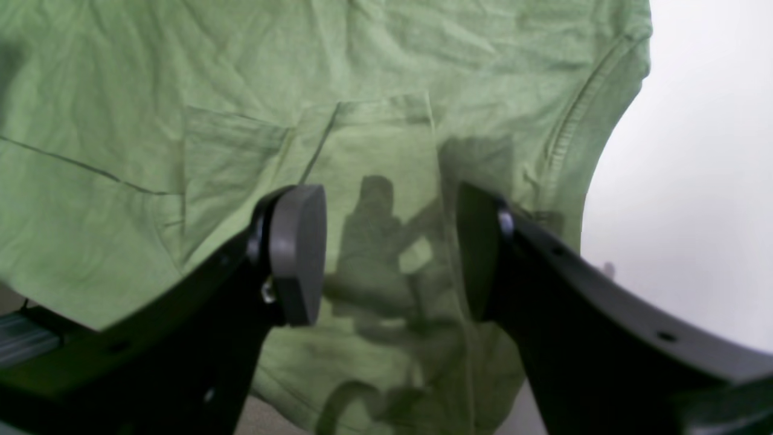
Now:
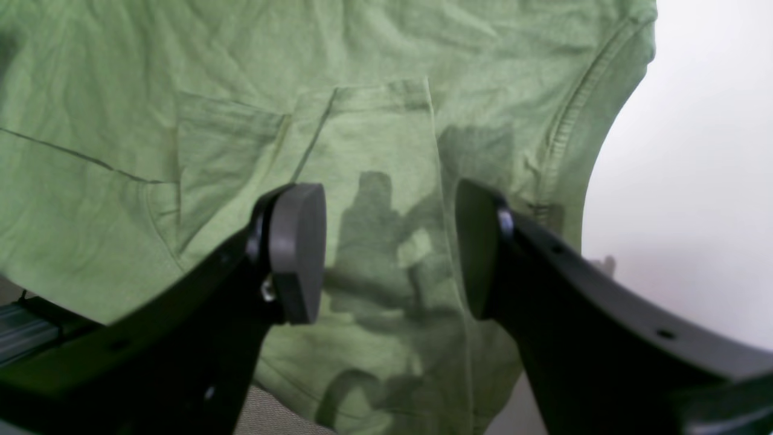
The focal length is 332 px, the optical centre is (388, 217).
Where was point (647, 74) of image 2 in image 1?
[642, 89]
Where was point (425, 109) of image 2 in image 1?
[426, 122]
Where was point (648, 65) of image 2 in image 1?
[644, 80]
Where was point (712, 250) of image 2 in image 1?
[710, 259]
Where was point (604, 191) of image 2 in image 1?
[603, 201]
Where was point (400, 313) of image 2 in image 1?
[401, 323]
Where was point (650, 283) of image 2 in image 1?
[650, 292]
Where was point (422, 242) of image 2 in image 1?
[423, 252]
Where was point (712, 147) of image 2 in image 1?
[707, 158]
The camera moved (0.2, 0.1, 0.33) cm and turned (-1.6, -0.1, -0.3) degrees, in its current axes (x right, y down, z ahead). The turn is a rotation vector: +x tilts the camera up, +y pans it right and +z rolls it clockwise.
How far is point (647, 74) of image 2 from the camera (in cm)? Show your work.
Match in image 1: (642, 89)
Lens distortion: small
With the camera's turn undone = (642, 89) rotated by (1.6, 0.1, 0.3) degrees = (646, 79)
Parallax in y = 79 - 74 = 5 px, too small to triangulate
Estimated depth ≈ 18.9 cm
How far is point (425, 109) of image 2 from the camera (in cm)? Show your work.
Match in image 1: (426, 122)
Lens distortion: small
With the camera's turn undone = (426, 122) rotated by (1.6, 0.1, 0.3) degrees = (427, 112)
Parallax in y = 112 - 109 = 3 px, too small to triangulate
Estimated depth ≈ 20.0 cm
